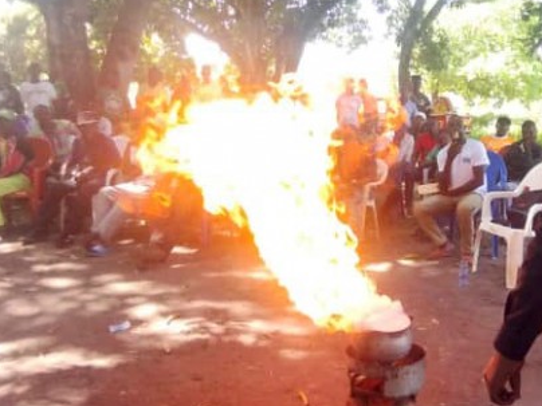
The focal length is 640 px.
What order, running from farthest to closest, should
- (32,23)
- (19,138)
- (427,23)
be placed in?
(32,23) → (427,23) → (19,138)

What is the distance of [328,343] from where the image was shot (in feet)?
18.8

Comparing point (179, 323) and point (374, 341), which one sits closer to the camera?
point (374, 341)

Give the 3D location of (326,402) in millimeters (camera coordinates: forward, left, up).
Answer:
(4623, -401, -1426)

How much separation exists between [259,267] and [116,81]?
6.52m

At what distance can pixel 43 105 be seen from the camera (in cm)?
1246

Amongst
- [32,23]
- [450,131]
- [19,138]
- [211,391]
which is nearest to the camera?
[211,391]

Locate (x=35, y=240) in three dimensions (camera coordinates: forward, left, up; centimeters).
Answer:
(1047, 365, -58)

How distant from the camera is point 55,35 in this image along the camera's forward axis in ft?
44.3

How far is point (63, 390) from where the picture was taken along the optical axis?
197 inches

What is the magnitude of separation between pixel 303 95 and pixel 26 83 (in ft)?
27.1

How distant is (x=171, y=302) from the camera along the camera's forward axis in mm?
7148

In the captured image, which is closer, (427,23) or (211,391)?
(211,391)

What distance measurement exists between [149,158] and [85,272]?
1.90 metres

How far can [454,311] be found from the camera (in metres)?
6.54

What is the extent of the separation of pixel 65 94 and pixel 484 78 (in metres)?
28.0

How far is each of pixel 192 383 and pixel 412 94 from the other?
442 inches

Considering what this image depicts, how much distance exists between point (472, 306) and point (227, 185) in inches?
113

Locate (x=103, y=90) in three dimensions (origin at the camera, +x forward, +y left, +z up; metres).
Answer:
(13.26, 3.33, 2.27)

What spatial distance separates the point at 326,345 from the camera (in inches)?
225

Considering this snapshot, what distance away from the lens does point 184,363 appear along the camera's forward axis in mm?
5429

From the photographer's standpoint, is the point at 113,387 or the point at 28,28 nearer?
the point at 113,387

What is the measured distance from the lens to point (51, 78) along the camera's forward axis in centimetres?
1400
